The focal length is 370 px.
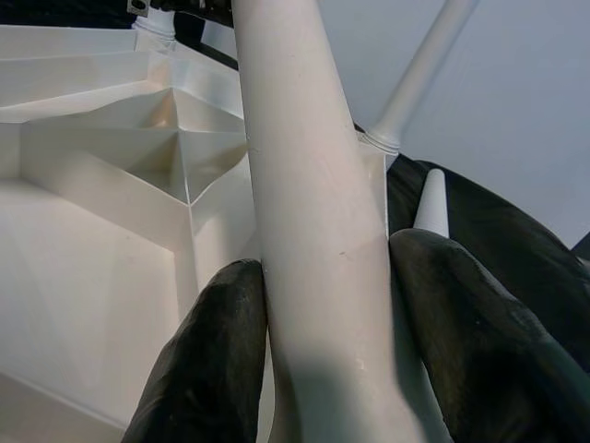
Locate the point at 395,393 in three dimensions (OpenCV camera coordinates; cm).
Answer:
(1.9, 3.3, 7.0)

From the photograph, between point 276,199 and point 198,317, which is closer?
point 198,317

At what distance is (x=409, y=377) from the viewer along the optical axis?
0.242ft

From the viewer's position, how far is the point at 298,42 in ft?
0.40

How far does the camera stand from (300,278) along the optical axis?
85 mm

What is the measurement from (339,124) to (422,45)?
383mm

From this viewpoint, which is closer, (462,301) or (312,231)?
(462,301)

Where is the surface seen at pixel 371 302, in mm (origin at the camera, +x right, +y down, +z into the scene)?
(17, 18, 81)

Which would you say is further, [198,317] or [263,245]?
[263,245]

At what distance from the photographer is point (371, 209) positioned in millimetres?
98

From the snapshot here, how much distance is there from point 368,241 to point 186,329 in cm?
4.6

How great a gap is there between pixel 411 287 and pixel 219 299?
40 mm

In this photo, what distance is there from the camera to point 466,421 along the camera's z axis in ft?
0.20

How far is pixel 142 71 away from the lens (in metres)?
0.39

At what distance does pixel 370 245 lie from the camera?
9.0 cm

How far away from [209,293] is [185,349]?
16 mm

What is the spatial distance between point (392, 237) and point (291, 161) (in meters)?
0.03

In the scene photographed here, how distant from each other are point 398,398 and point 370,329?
0.045 feet

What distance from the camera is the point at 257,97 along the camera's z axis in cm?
11.6

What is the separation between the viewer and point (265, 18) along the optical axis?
12.7 cm

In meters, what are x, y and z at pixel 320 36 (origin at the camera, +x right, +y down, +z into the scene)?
(0.008, -0.062, 0.127)
